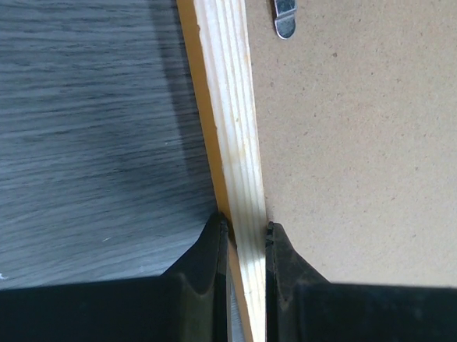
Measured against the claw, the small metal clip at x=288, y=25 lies right.
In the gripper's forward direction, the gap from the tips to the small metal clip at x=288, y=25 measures 0.03 metres.
